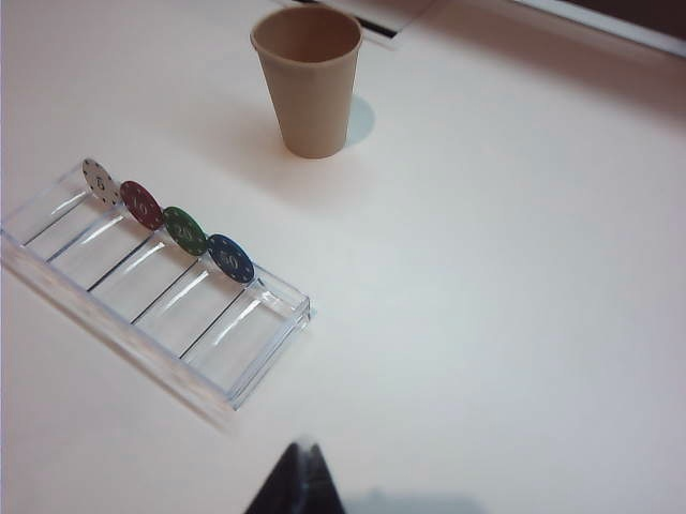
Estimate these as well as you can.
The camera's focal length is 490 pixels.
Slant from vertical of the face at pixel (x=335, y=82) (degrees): 11°
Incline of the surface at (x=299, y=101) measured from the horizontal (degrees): 81°
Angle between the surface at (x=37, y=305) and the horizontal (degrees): 0°
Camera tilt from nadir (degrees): 35°
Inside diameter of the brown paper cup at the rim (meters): 0.069 m
